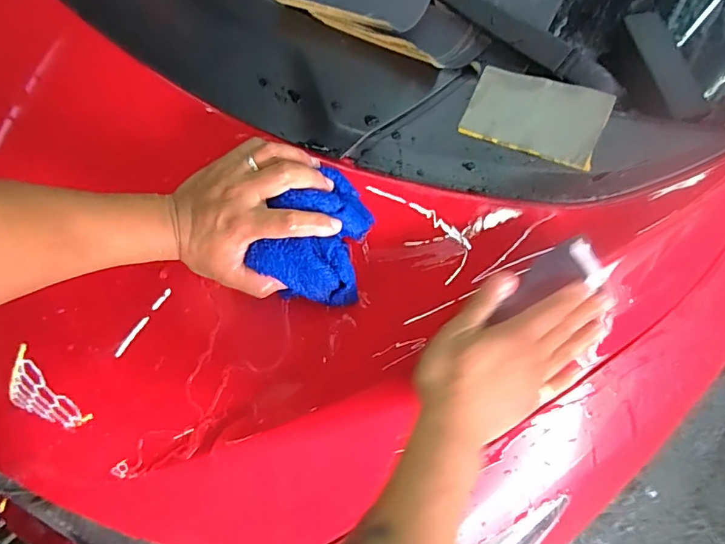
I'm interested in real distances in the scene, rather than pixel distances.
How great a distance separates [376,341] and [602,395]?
0.708 ft

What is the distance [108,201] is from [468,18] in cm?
40.2

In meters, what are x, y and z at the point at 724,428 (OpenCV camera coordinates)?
(0.969, 0.426, 1.344)

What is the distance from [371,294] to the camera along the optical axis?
455mm

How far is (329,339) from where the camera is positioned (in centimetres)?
44.9

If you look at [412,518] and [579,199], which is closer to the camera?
[412,518]

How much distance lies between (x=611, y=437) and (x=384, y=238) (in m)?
0.289

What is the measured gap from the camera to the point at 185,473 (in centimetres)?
45.3

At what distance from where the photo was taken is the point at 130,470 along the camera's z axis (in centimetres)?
46.2

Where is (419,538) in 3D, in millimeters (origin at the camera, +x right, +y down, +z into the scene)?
(34, 164, 286)

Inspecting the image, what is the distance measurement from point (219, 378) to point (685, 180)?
1.487 ft

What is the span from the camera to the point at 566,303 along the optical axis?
1.316 ft

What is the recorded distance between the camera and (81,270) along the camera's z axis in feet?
1.179

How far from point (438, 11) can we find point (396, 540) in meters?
0.519

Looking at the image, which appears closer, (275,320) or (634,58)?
(634,58)

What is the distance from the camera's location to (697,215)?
435 mm

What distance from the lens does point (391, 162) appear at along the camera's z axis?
46.4cm

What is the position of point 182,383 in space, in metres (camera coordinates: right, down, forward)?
(-0.181, 0.112, 0.459)

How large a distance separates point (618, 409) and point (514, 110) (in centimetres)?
29.5

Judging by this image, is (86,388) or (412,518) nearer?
(412,518)

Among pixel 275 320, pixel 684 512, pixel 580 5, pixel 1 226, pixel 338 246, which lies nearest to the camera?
pixel 1 226

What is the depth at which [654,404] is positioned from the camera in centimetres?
49.2

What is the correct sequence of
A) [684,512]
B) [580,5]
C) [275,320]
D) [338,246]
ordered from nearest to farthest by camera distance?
1. [338,246]
2. [580,5]
3. [275,320]
4. [684,512]
